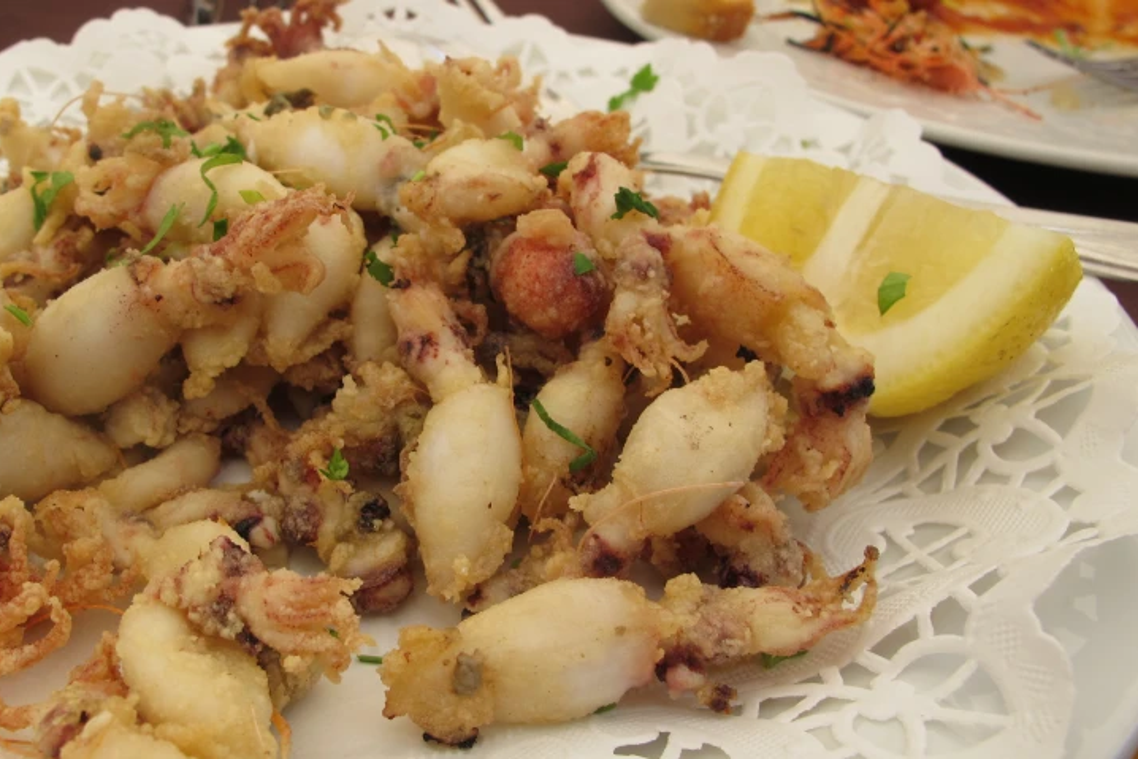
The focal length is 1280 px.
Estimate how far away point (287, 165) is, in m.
0.22
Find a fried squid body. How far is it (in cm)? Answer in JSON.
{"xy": [603, 648], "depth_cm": 17.3}
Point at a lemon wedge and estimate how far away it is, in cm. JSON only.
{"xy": [915, 249], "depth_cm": 22.9}
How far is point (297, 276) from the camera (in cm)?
20.1
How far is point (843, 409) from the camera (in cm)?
19.8
